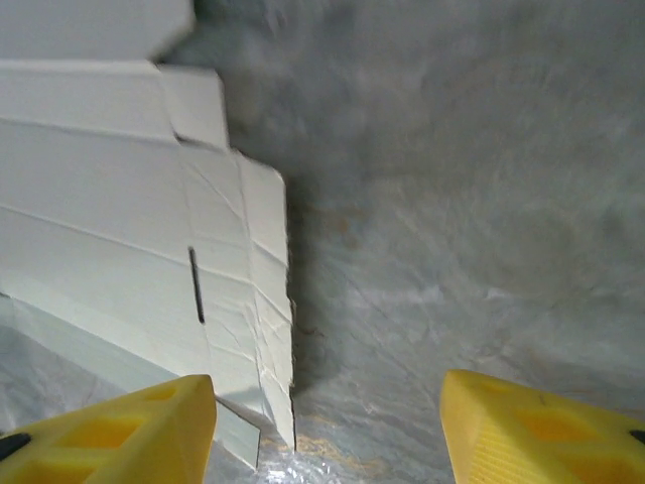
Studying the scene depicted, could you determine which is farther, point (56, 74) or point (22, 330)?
point (22, 330)

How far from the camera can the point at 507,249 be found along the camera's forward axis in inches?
4.21

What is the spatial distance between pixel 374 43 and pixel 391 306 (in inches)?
3.14

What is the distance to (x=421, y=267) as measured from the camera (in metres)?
0.12

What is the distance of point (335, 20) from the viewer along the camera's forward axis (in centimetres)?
10.5

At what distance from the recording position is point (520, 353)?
11.6 cm

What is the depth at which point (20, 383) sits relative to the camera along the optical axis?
363mm

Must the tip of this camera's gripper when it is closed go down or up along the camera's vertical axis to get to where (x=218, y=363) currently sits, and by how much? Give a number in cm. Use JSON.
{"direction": "down", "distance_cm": 2.4}

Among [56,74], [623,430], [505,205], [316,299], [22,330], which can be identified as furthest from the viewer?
[22,330]

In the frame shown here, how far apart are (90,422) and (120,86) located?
13.1cm

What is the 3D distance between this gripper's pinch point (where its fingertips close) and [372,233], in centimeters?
5.2

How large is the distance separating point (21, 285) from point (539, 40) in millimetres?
330

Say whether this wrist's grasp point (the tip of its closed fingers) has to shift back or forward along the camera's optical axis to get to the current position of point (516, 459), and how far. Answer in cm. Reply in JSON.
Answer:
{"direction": "back", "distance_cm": 3.4}

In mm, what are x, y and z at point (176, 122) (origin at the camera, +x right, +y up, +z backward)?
(-55, 45, -146)

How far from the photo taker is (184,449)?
0.251 feet

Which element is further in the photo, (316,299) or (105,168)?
(105,168)

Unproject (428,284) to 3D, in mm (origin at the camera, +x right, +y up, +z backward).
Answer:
(33, -13, -122)

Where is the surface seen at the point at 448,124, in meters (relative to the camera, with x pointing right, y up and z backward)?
(0.032, 0.031, -0.102)

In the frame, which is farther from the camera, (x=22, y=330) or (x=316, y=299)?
(x=22, y=330)

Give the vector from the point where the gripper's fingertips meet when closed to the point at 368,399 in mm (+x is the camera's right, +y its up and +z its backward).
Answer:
(16, -26, -61)

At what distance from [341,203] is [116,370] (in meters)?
0.21

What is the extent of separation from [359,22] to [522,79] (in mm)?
43

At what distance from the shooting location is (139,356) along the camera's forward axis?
231mm

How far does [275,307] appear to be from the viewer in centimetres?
15.9

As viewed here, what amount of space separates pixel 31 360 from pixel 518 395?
381mm

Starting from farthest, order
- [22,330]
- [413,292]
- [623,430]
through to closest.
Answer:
[22,330]
[413,292]
[623,430]

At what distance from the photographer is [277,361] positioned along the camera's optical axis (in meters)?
0.17
